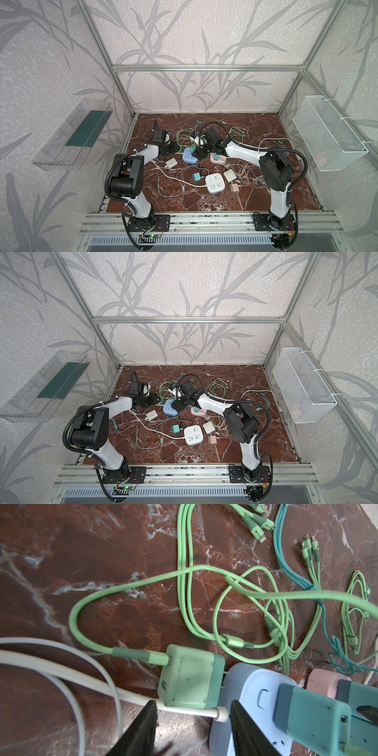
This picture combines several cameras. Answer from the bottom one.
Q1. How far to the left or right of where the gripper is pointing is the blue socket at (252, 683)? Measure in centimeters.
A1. 5.4 cm right

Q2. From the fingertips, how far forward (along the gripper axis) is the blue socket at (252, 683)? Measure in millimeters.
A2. approx. 34 mm

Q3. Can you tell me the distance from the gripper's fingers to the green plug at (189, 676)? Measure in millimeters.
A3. approx. 21 mm

